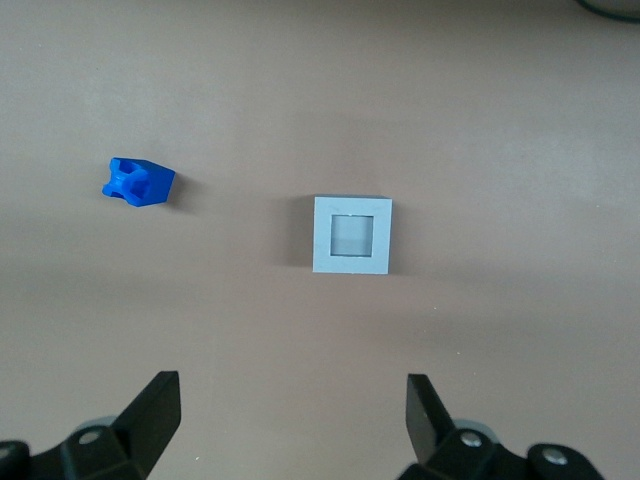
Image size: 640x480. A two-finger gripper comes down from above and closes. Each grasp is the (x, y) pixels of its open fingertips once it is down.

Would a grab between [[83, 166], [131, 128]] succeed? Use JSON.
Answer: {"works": false, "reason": "misses"}

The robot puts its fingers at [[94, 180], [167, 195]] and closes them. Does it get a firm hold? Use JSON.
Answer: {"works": true}

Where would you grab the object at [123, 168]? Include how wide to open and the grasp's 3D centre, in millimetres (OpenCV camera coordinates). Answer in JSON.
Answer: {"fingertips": [[109, 198], [155, 165]], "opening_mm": 71, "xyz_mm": [-230, -70, 459]}

